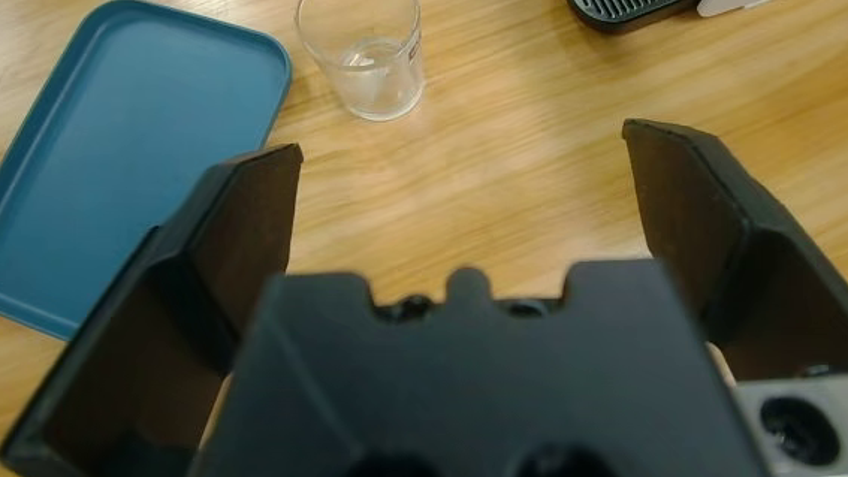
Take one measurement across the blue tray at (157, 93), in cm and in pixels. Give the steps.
True size ≈ 24.4 cm
Edges: (34, 327), (207, 18)
Size in the image = √((207 − 34)² + (327 − 18)²) = 354 px
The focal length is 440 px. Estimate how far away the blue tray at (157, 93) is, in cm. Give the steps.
Distance = focal length × true size ÷ size in the image = 440 × 24.4 ÷ 354 = 30.3 cm
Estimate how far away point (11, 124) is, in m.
0.326
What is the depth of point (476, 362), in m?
0.048
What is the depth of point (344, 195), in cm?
31.6
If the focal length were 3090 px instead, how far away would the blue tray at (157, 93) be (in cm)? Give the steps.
Distance = focal length × true size ÷ size in the image = 3090 × 24.4 ÷ 354 = 213.0 cm
